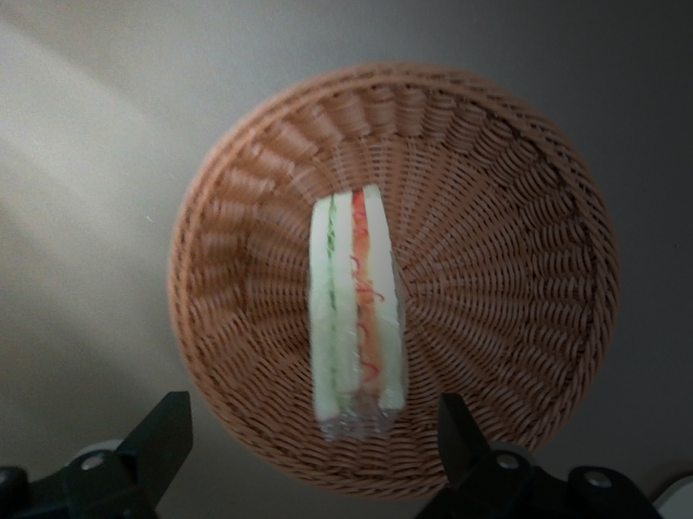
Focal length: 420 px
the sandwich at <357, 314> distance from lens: 22.6 cm.
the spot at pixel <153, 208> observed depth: 32.5 cm.
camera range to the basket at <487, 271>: 30.8 cm.
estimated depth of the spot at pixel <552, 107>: 30.2 cm.
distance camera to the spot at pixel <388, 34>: 29.9 cm.
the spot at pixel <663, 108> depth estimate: 29.8 cm.
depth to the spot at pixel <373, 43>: 30.0 cm.
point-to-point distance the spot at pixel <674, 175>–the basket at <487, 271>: 15.3 cm.
